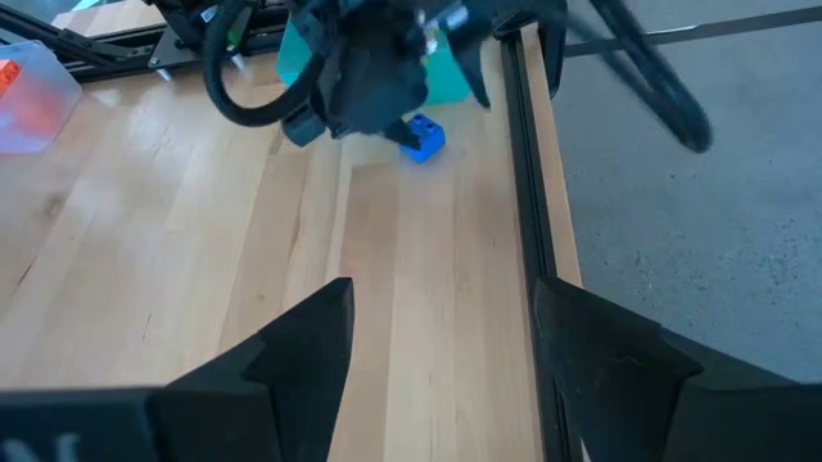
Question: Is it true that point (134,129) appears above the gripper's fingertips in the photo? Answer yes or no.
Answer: Yes

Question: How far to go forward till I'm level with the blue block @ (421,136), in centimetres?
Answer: 27.6

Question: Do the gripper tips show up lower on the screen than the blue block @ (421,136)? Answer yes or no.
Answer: Yes

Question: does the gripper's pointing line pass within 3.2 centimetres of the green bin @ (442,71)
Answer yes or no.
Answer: No

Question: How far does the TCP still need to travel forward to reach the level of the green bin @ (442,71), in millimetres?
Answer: 301

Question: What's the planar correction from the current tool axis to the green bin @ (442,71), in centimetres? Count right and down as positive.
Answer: [1.8, -5.9]

